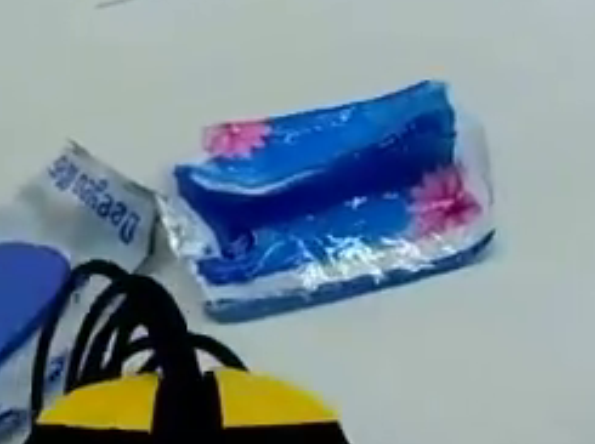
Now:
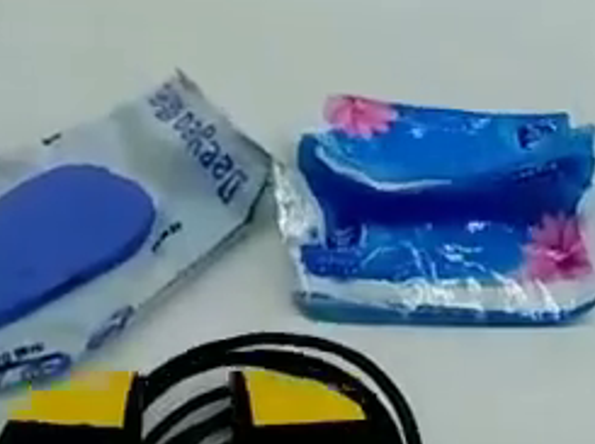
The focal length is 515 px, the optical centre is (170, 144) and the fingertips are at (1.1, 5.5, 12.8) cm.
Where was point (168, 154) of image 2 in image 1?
[72, 215]
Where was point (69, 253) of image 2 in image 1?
[6, 320]
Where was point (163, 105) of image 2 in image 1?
[61, 175]
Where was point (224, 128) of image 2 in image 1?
[114, 180]
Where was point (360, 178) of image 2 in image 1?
[234, 189]
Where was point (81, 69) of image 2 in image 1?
out of view
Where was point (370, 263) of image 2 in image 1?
[266, 261]
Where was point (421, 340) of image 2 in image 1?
[325, 317]
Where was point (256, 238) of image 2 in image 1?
[161, 267]
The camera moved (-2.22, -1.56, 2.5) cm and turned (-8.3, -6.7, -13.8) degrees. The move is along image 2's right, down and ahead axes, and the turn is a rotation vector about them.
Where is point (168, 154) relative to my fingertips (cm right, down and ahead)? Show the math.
Same point in image 1: (72, 215)
Lens distortion: too large to triangulate
Depth by eye ~ 24.4 cm
Right of the camera = (x - centre x) * depth / focal length = (168 - 170) * 24.4 / 515 = -0.1 cm
Down from the camera = (y - centre y) * depth / focal length = (154 - 144) * 24.4 / 515 = 0.5 cm
Offset = (right, down, depth) - fingertips = (-0.1, 0.5, 24.4) - (1.1, 5.5, 12.8) = (-1.2, -5.0, 11.6) cm
Between the fingers? no
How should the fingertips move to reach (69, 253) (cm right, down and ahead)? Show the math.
Same point in image 1: (6, 320)
Lens distortion: too large to triangulate
Depth by eye ~ 22.4 cm
Right of the camera ~ -4.5 cm
Down from the camera ~ 4.9 cm
Offset = (right, down, depth) - fingertips = (-4.5, 4.9, 22.4) - (1.1, 5.5, 12.8) = (-5.6, -0.6, 9.6) cm
Between the fingers? no
